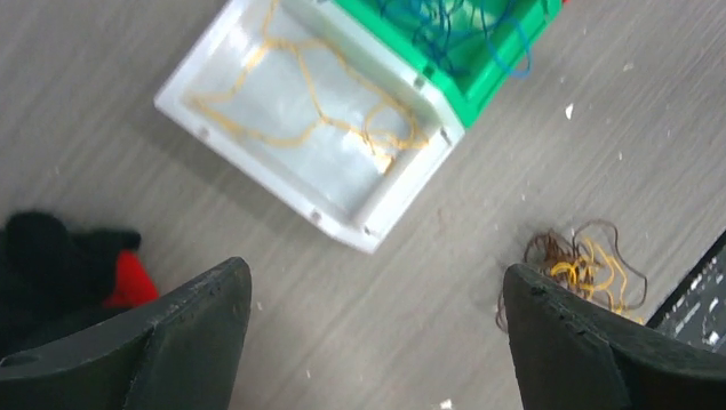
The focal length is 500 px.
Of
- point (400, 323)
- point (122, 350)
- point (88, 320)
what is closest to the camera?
point (122, 350)

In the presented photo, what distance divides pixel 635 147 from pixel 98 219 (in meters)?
0.452

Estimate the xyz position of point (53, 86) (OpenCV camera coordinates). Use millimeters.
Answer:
(-232, -89, 377)

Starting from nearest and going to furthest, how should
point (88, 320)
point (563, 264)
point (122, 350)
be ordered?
point (122, 350) → point (88, 320) → point (563, 264)

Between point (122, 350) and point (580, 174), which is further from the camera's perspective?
point (580, 174)

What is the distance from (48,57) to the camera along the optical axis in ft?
1.229

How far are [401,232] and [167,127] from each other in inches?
8.04

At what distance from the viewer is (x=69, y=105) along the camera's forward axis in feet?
1.248

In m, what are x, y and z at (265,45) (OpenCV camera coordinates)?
(-0.075, -0.123, 0.384)

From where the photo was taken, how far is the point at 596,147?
16.60 inches

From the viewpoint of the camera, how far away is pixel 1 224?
1.270ft

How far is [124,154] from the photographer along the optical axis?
0.389 m

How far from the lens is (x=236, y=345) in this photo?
136mm

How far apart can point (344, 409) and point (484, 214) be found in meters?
0.210

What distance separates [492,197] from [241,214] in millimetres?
209

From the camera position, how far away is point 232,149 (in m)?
0.321

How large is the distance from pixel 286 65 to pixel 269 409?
0.288 metres

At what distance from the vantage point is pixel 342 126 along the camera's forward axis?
1.305 ft

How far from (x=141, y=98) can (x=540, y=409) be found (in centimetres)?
36.8

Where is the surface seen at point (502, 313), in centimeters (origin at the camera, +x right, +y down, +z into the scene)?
(12.2, 9.5, 42.8)

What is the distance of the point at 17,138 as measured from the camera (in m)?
0.380

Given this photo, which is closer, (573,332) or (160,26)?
(573,332)
